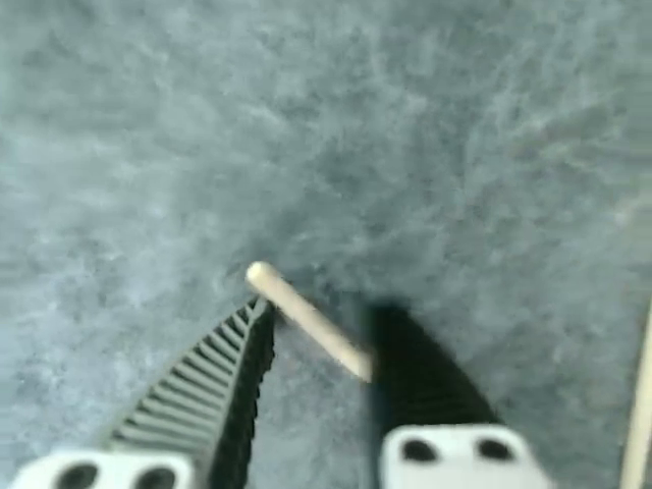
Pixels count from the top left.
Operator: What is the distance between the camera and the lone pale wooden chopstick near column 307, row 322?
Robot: The lone pale wooden chopstick near column 307, row 322 sits about 118 mm away.
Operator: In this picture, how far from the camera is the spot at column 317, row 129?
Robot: Roughly 104 mm.
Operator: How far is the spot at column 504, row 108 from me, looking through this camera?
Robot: 103 mm.
